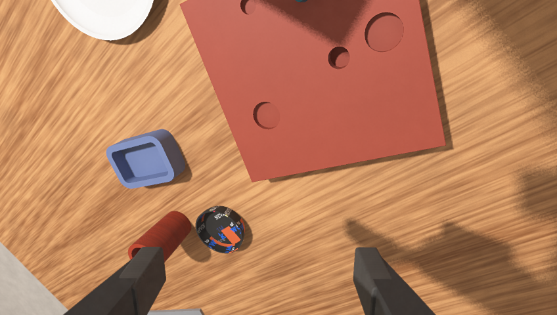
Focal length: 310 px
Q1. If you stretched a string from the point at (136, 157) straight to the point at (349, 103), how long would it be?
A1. 25.7 cm.

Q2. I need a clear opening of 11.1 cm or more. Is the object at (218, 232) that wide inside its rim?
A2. No.

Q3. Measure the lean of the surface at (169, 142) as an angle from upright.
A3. 0 degrees.

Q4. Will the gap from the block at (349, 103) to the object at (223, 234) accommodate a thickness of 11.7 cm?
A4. No.

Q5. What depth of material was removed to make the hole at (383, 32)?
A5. 0.5 cm.

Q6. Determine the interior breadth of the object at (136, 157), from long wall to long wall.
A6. 4.0 cm.

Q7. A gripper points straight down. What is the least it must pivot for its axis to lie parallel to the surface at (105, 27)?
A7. 63 degrees.

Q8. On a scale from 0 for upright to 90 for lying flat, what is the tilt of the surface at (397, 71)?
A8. 90 degrees.

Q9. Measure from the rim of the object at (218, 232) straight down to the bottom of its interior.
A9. 1.3 cm.

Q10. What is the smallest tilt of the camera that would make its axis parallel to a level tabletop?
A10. 60 degrees.

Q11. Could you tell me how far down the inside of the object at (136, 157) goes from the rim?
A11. 1.5 cm.

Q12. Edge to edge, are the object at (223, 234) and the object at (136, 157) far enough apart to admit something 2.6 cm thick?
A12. Yes.

